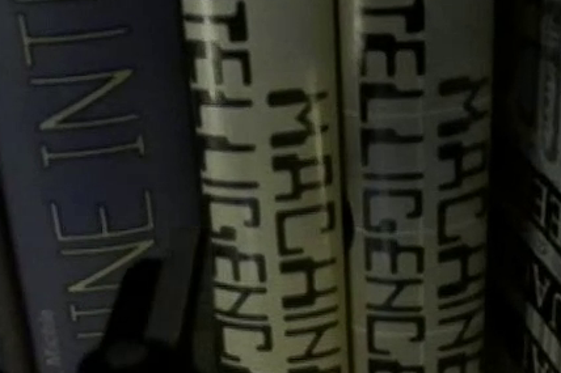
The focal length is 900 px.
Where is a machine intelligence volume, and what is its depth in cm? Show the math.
Position in the image: (420, 3)
Opposite edges: (341, 65), (490, 65)
Size in pixels = 490 - 341 = 149 px
Physical size ≈ 2.8 cm
Distance from the camera = focal length * physical size / size in pixels = 900 * 2.8 / 149 = 16.9 cm
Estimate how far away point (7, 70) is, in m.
0.155
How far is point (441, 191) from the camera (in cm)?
17.4
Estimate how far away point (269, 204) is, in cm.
17.3
